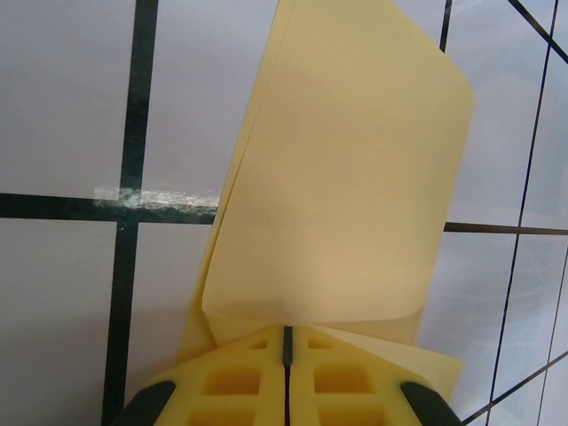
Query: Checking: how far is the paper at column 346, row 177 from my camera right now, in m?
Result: ~0.103 meters
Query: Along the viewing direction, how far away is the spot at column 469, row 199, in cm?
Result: ~15.0 centimeters
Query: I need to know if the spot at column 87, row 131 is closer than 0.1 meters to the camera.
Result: yep
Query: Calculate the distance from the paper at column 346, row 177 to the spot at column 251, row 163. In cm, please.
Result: ~3.3 centimeters
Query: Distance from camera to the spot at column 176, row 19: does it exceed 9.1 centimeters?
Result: nope
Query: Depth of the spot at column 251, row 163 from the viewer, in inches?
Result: ~3.3 inches
